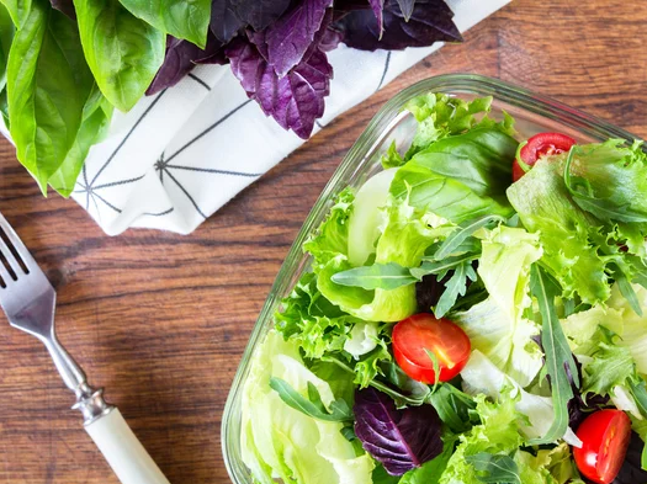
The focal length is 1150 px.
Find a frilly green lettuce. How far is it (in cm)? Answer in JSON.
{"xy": [505, 303], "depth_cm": 42.0}
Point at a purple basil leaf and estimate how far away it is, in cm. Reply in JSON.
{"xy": [287, 89], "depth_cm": 48.0}
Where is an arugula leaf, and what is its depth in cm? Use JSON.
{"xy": [553, 352], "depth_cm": 41.7}
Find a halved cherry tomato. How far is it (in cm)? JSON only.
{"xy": [430, 341], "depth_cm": 43.2}
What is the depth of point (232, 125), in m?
0.52
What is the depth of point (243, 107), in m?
0.52
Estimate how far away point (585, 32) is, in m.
0.53
